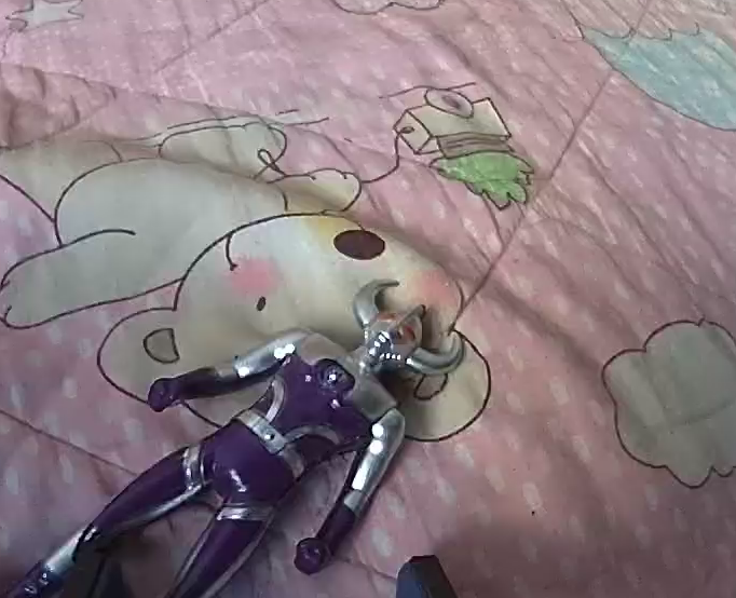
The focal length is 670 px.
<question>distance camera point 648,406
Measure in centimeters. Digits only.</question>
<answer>15.7</answer>
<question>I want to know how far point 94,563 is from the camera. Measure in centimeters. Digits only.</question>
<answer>9.6</answer>
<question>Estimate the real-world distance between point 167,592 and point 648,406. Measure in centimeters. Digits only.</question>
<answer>12.1</answer>
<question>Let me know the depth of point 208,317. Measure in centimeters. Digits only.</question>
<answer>14.8</answer>
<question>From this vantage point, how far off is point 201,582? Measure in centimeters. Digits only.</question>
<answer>11.0</answer>
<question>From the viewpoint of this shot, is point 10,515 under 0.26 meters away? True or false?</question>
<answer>true</answer>
